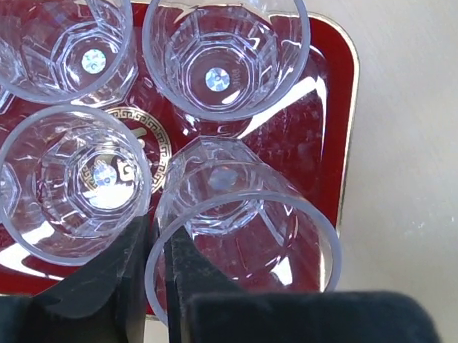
Under 0.07 m from my fingertips to the red tray at pixel (329, 177)? Yes or no?
no
